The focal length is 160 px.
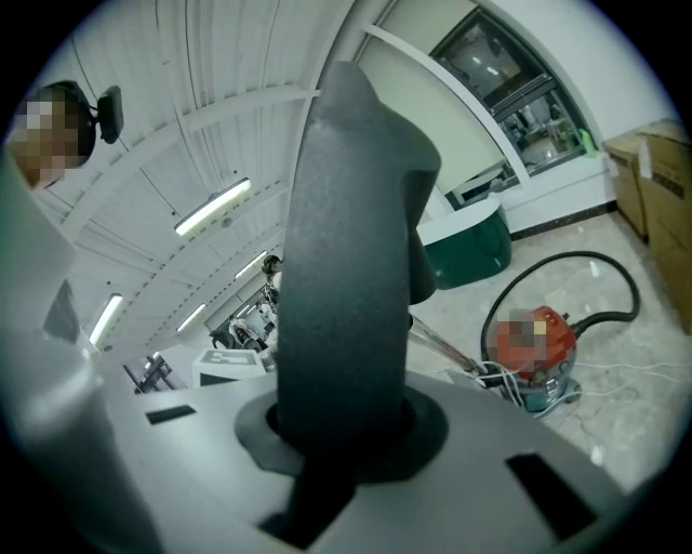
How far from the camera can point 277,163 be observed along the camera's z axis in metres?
2.301

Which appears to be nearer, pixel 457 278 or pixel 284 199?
pixel 457 278

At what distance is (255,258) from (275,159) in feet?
10.208

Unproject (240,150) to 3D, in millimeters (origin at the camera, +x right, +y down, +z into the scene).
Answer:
(-1377, -1646, 1559)

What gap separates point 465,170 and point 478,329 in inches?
57.82

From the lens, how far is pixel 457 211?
4.638ft

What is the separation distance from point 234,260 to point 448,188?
4.928 meters

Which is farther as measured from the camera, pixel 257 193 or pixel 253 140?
pixel 257 193

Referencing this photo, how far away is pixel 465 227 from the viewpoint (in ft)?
3.415

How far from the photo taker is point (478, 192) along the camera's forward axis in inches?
60.07

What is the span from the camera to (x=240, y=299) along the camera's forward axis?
512.0 centimetres

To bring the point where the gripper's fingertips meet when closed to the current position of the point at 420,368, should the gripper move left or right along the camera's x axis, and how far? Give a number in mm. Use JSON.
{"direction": "right", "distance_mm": 513}

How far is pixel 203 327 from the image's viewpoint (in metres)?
4.543

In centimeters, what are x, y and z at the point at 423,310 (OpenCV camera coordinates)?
(75.0, 31.0, 152.0)

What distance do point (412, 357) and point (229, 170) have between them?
299.6 centimetres

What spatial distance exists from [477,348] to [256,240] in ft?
16.414

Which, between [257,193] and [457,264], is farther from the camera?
[257,193]

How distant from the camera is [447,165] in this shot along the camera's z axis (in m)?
1.314

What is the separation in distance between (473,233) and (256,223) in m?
4.106

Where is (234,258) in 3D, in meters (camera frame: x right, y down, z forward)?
(-3.093, -0.563, 3.919)

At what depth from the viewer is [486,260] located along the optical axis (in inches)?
42.66

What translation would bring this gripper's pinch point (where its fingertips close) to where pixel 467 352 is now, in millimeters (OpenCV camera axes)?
(754, 405, 726)

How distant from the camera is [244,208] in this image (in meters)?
2.542

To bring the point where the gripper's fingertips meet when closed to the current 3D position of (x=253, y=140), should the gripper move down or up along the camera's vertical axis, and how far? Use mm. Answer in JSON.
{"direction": "up", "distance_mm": 1842}

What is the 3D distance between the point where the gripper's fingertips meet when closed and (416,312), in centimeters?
165.3

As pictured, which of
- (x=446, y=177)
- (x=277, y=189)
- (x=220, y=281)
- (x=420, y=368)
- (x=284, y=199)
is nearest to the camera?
(x=420, y=368)

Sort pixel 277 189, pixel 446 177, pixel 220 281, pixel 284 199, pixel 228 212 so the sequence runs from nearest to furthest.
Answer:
pixel 446 177 → pixel 228 212 → pixel 277 189 → pixel 284 199 → pixel 220 281
